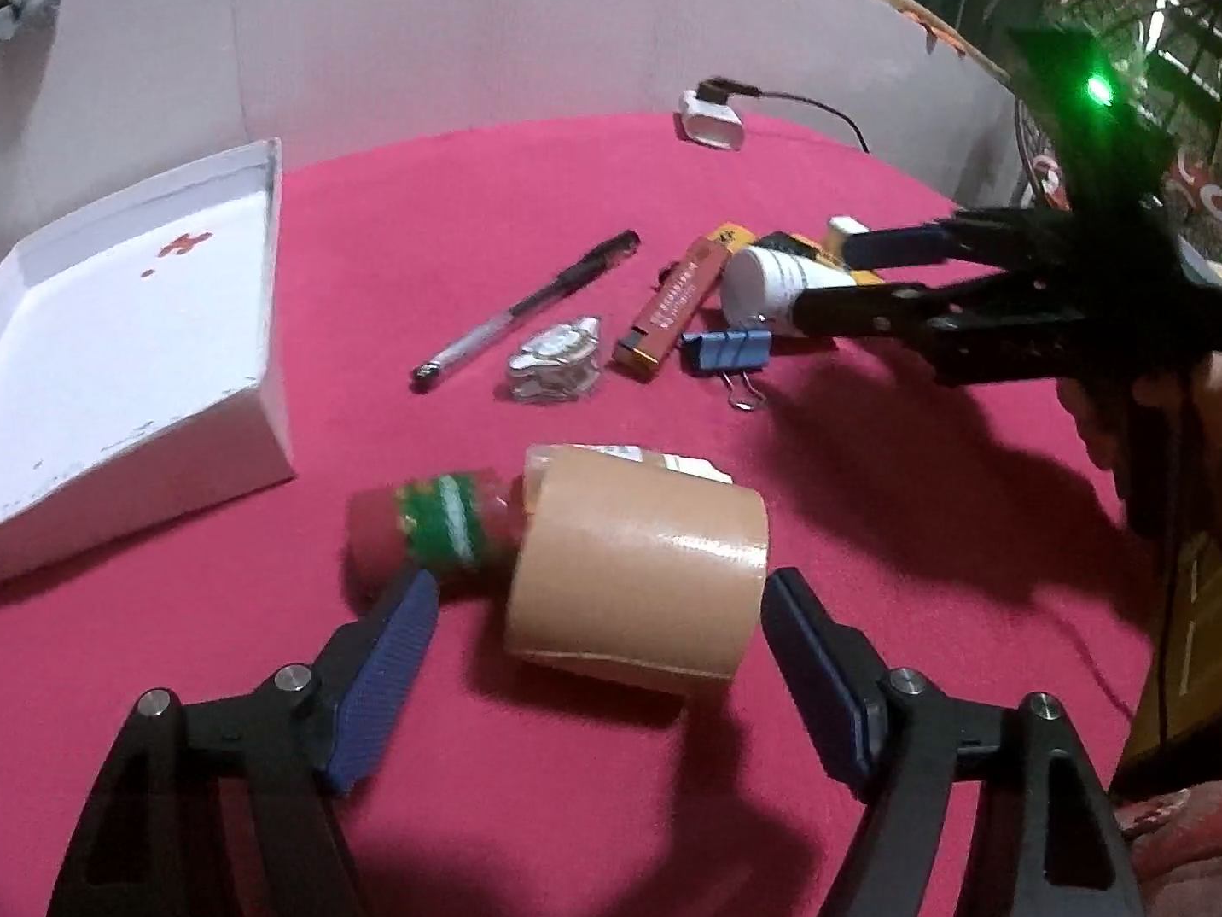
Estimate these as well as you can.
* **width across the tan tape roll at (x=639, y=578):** 44 millimetres
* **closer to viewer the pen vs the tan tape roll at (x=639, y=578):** The tan tape roll
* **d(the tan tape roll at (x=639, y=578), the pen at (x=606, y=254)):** 193 millimetres
